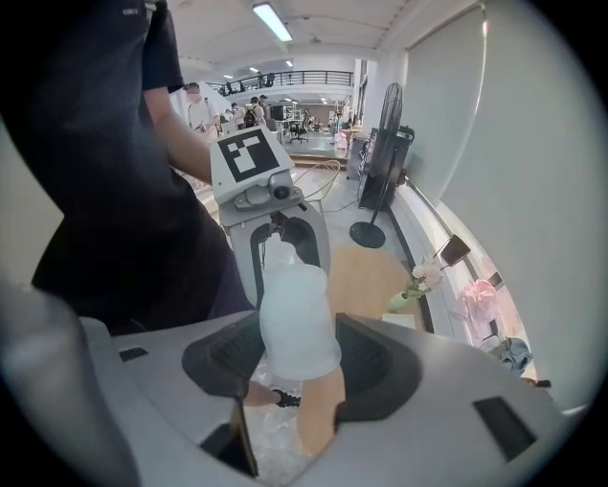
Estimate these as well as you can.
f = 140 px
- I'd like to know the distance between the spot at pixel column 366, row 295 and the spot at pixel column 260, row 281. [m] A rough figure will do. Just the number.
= 0.6
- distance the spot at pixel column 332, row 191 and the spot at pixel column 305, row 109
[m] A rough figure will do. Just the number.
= 4.1
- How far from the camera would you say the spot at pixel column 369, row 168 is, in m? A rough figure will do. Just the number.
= 1.6
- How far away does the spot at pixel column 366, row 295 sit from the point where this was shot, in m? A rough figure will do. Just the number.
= 0.6
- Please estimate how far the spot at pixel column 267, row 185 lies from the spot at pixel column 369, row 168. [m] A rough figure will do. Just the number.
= 1.9
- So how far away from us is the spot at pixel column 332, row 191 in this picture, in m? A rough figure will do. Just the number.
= 2.4
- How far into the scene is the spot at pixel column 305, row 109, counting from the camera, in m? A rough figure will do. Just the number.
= 4.0
